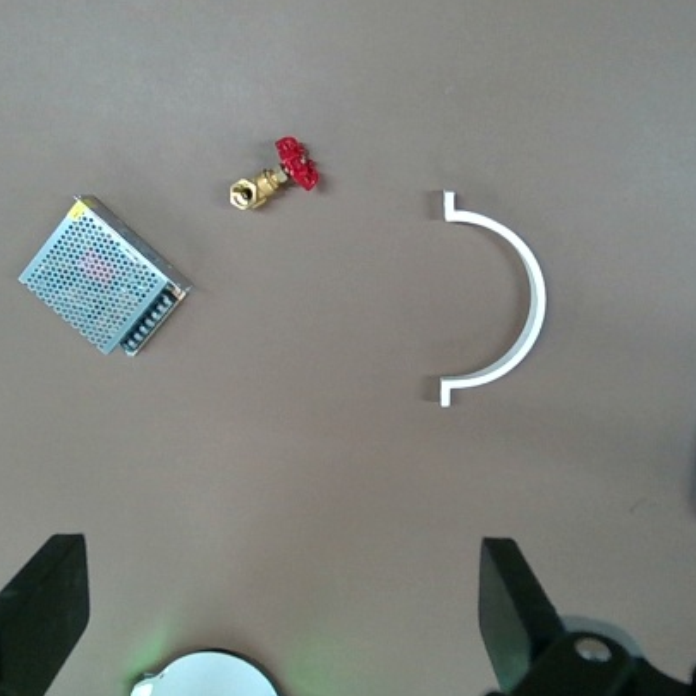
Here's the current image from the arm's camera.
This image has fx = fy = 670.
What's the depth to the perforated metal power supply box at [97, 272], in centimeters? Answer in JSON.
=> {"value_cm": 61.8}
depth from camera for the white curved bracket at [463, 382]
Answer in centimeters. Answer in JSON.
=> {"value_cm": 61.6}
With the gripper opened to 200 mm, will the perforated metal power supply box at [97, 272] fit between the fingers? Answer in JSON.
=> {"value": true}
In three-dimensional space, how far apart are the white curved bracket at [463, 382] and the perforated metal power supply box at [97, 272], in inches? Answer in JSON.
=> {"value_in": 14.0}
